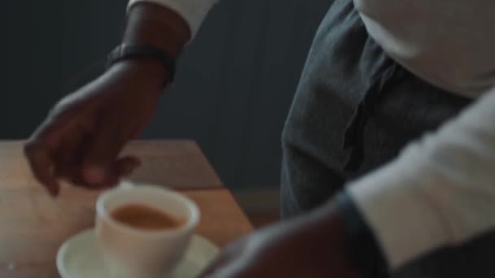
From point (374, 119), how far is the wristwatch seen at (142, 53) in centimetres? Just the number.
25.0
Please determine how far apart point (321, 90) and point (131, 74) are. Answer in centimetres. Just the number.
22.7
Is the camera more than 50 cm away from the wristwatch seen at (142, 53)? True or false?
true
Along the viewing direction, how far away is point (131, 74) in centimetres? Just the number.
109.1
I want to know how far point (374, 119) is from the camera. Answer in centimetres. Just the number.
110.8
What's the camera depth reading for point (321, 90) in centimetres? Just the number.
119.7
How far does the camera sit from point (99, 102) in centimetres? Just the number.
106.8
